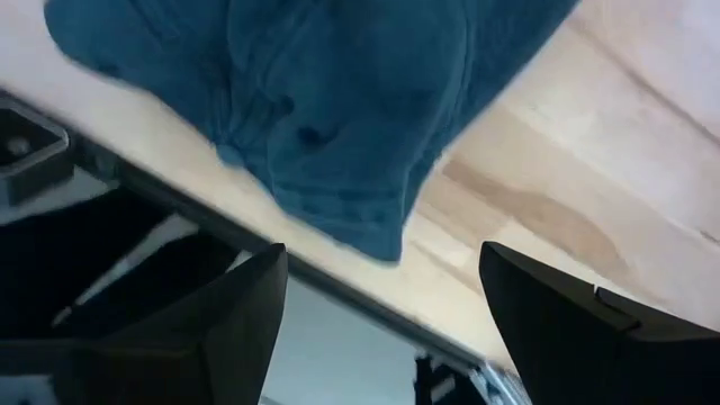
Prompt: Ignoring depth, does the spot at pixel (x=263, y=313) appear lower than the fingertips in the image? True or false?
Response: True.

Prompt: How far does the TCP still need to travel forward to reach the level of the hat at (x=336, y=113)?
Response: 2.2 in in the pointing direction.

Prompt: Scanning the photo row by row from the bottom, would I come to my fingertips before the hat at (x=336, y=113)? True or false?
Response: True.

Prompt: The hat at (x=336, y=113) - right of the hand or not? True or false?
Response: False

